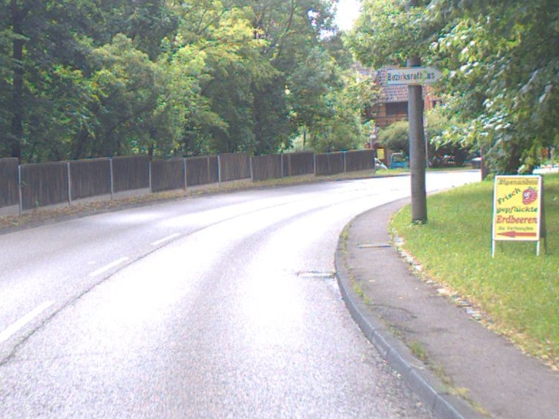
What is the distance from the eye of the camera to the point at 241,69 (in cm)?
4936

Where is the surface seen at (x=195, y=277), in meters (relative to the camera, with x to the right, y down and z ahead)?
(-1.12, 0.86, 16.36)

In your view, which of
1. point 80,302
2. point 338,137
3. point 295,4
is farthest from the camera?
point 338,137

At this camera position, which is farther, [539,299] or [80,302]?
[80,302]

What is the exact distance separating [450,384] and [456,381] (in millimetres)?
173

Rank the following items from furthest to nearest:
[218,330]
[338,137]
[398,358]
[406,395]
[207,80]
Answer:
[338,137], [207,80], [218,330], [398,358], [406,395]

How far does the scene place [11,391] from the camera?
817 centimetres

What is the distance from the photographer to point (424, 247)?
62.0 feet

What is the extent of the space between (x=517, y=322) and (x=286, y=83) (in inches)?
2050

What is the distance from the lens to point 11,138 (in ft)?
93.9

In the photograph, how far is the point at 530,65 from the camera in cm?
1144

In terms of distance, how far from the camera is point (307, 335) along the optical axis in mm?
11185

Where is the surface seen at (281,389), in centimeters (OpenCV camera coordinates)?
(1, 118, 860)

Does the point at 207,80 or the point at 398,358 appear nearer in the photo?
the point at 398,358

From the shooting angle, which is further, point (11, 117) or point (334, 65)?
point (334, 65)

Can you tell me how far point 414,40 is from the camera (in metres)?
22.3

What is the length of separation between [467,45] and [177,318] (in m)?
3.83

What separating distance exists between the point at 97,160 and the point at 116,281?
1824 cm

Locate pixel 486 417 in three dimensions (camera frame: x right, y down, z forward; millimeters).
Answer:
(1171, 1130, 7269)

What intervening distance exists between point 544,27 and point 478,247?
7192mm

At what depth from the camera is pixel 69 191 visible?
31033mm

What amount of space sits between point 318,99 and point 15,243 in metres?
39.7

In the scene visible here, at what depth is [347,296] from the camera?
574 inches
